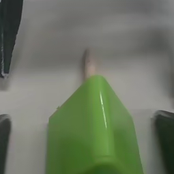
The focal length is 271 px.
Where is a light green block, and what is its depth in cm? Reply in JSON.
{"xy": [93, 138], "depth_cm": 7.6}
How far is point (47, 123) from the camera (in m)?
0.105
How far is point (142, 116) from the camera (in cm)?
10.6
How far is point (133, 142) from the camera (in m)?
0.092
